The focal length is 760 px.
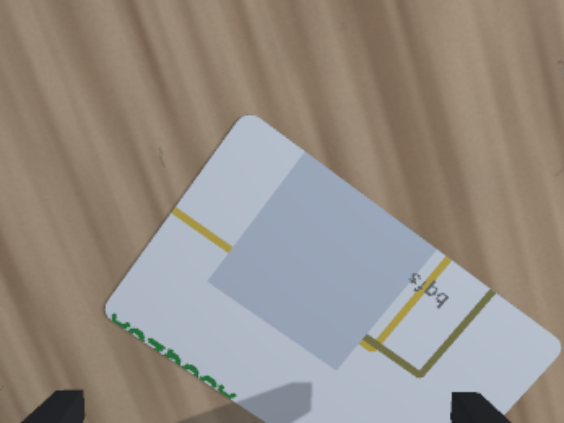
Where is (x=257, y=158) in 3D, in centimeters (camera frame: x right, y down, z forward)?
(-0.5, -1.1, 15.5)

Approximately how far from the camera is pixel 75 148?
155 mm

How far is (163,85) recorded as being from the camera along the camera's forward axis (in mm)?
152

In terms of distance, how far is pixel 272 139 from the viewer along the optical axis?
15.4cm

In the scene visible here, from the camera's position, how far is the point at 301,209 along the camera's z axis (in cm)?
15.7

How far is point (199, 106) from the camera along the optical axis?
153 mm

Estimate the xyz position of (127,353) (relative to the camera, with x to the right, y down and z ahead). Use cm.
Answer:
(-3.4, 3.1, 16.6)

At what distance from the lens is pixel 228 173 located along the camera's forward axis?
156 mm

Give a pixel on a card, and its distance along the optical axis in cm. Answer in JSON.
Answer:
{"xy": [325, 316], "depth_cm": 16.3}

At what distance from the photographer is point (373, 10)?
14.9cm

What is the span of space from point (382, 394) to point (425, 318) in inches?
0.79

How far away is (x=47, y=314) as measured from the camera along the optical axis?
6.44 inches
